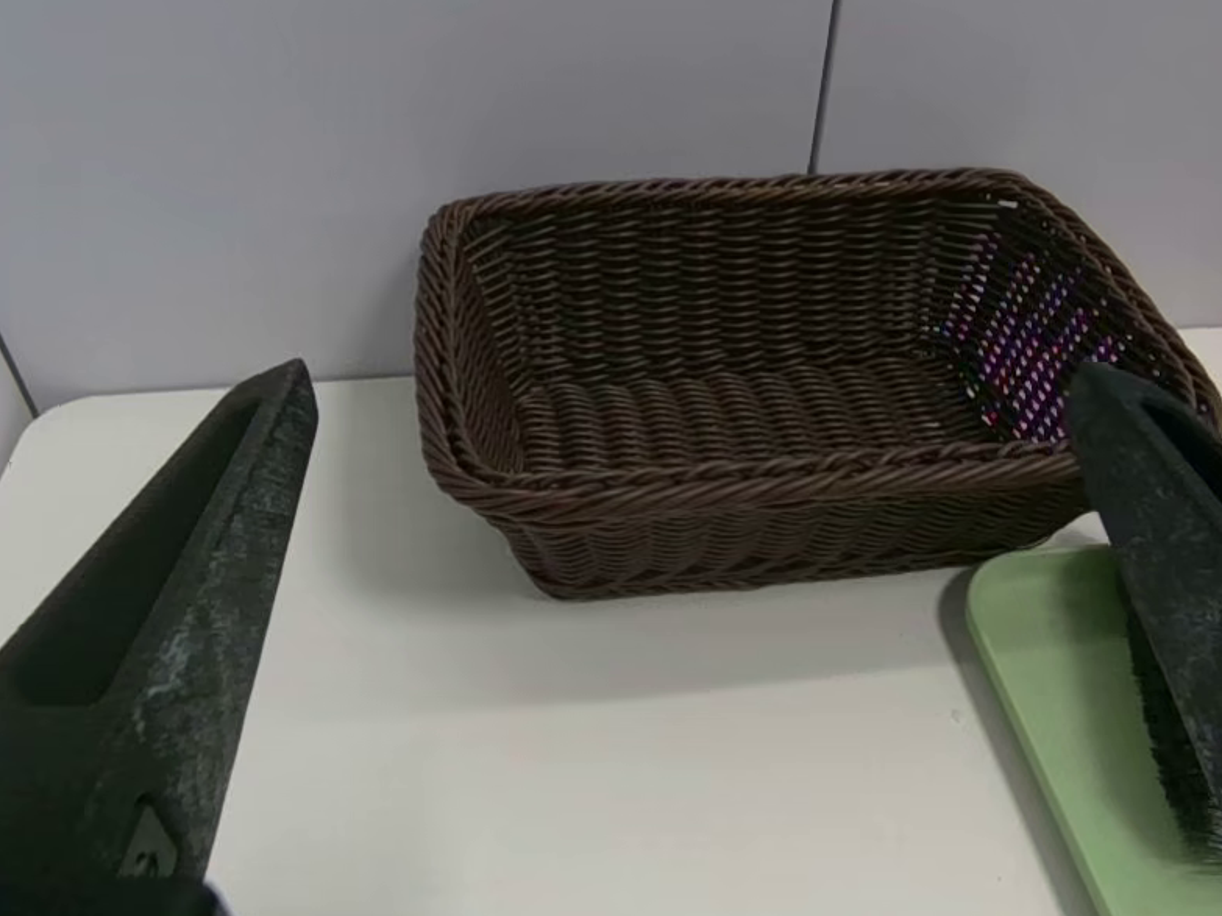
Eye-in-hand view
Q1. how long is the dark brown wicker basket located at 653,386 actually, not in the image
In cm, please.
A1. 29.7 cm

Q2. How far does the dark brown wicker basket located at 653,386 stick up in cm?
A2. 10.4 cm

